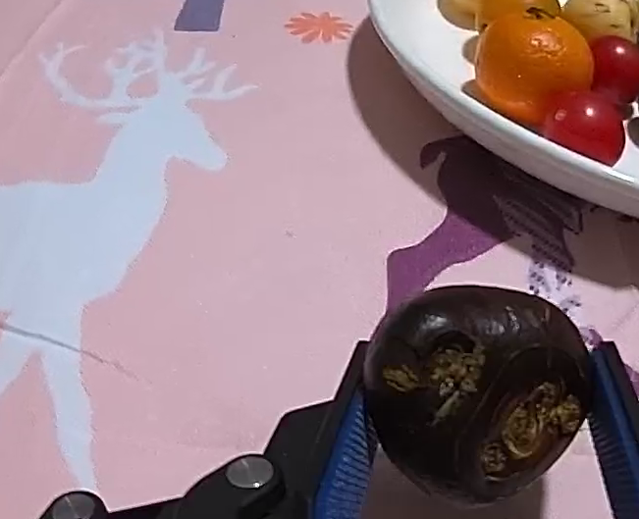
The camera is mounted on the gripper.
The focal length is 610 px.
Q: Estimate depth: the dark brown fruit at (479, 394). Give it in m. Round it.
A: 0.10 m
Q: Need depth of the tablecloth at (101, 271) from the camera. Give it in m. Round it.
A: 0.18 m
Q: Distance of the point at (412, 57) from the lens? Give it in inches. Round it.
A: 8 in
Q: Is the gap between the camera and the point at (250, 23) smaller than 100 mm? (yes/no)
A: no
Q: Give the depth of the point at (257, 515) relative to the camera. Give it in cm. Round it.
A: 8 cm
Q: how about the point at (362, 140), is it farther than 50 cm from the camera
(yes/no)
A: no
